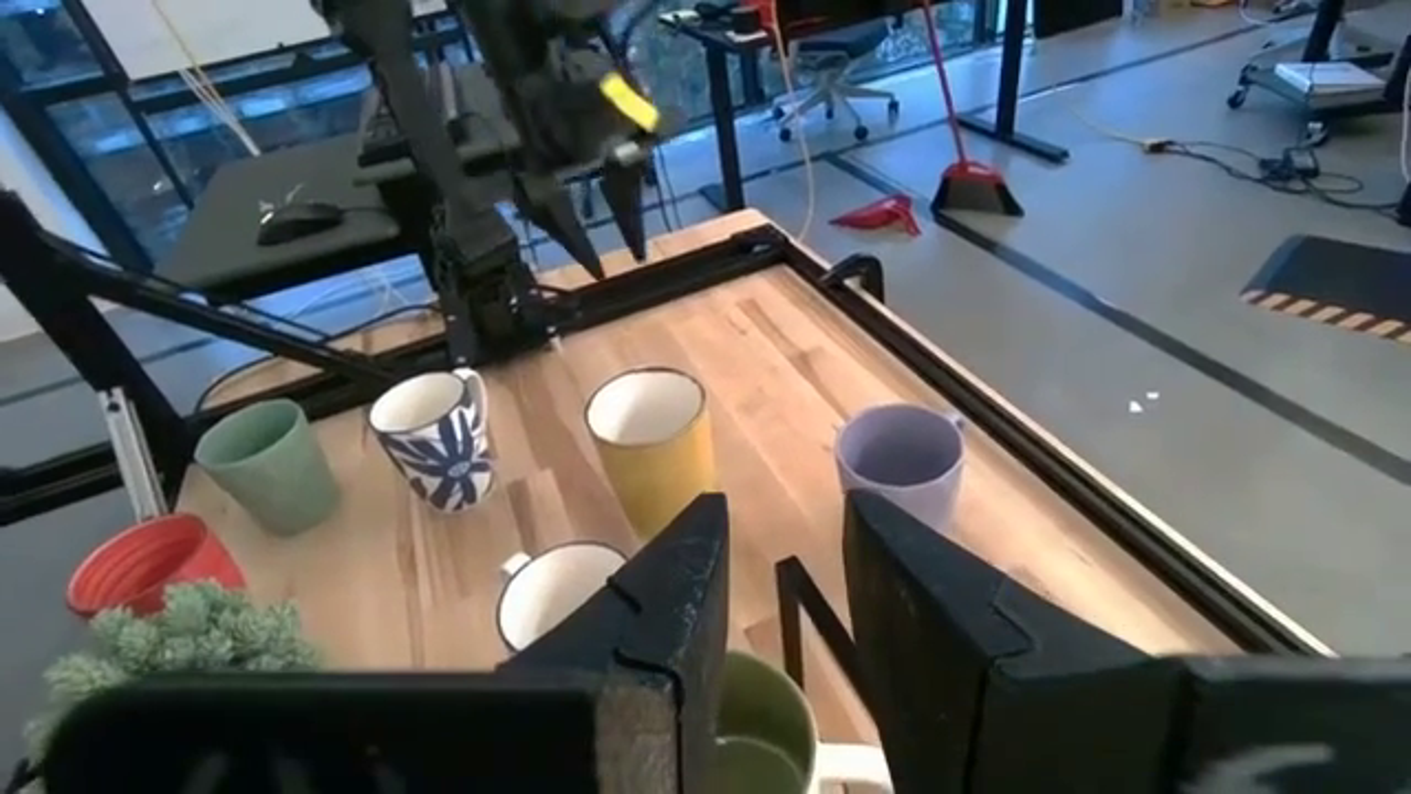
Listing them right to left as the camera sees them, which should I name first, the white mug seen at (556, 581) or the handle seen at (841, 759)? the handle
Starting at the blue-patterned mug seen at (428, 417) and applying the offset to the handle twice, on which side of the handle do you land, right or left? right
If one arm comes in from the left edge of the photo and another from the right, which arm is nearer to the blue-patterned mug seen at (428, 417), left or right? left
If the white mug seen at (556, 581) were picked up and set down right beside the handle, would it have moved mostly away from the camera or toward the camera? toward the camera
